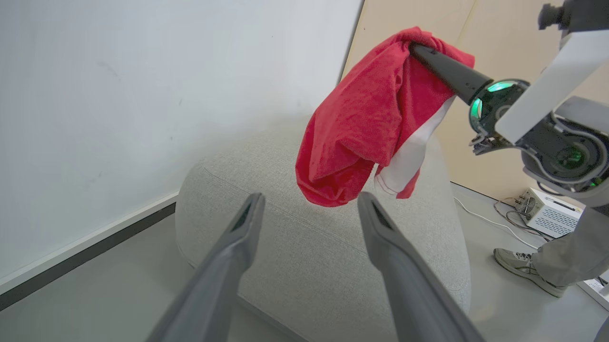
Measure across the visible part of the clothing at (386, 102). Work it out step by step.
Physical span ≈ 20.5 cm
Edges: (337, 206), (421, 30)
Span in pixels = √((421 - 337)² + (206 - 30)²) = 195 px
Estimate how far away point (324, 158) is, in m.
0.251
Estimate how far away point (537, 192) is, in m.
1.327
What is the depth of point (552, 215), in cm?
122.7
